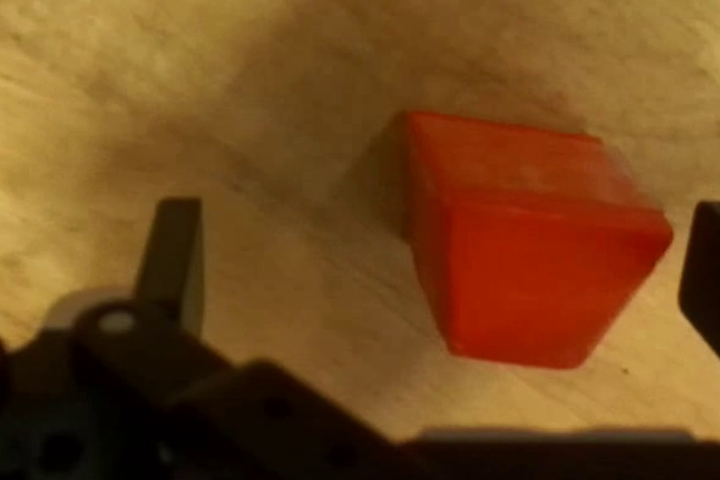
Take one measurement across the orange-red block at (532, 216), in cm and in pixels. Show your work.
True size ≈ 4.5 cm
Opposite edges: (512, 361), (545, 131)
Apparent size = sqrt((545 - 512)^2 + (361 - 131)^2) = 232 px
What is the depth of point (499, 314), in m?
0.152
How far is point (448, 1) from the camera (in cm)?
16.7
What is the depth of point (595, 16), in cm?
17.0
